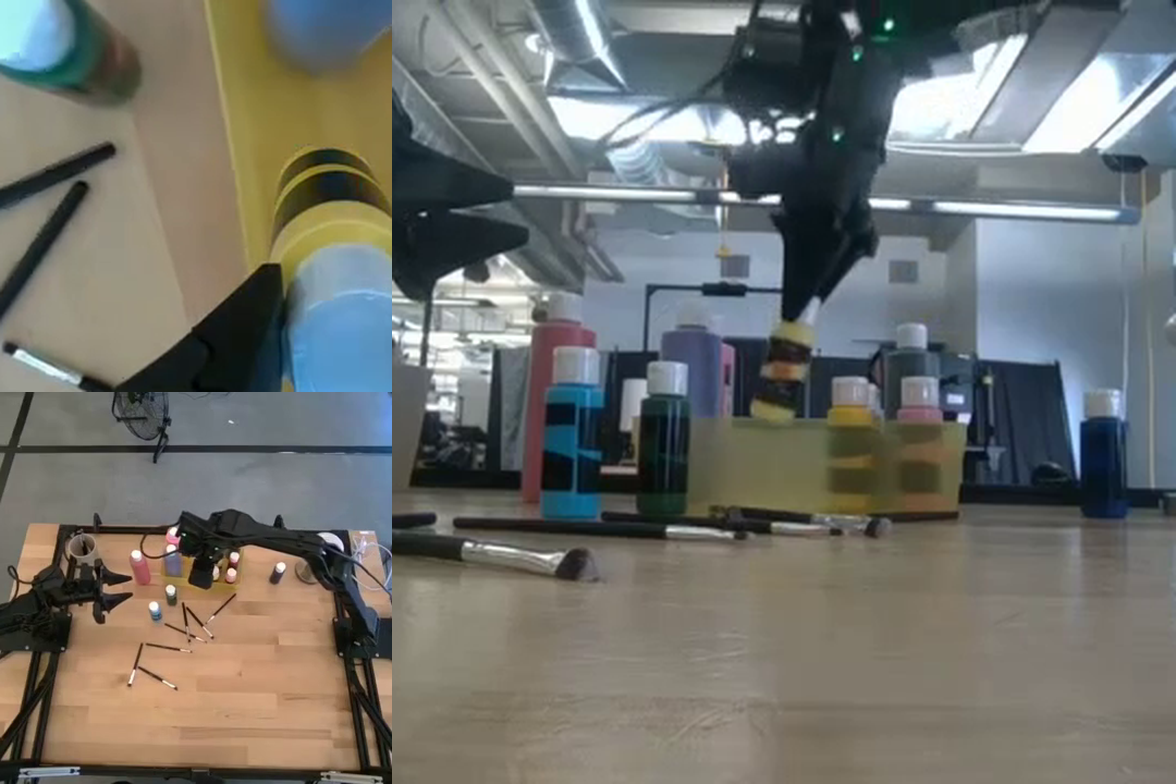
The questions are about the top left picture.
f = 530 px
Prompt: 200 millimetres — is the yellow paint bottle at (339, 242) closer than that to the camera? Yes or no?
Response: yes

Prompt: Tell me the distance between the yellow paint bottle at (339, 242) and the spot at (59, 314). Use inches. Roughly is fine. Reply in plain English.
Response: Between the yellow paint bottle at (339, 242) and the spot at (59, 314), the distance is 7 inches.

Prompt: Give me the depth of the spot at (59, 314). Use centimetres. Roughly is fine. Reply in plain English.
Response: The z-distance from the camera to the spot at (59, 314) is 25 centimetres.

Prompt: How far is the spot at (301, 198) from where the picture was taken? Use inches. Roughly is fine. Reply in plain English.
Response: The spot at (301, 198) appears at a camera distance of 5 inches.

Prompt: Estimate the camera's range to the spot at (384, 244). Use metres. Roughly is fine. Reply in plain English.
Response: From the lens, the spot at (384, 244) is about 0.10 metres away.

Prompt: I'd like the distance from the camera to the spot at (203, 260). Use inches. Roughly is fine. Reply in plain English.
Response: Seen from the camera, the spot at (203, 260) lies at a depth of 10 inches.

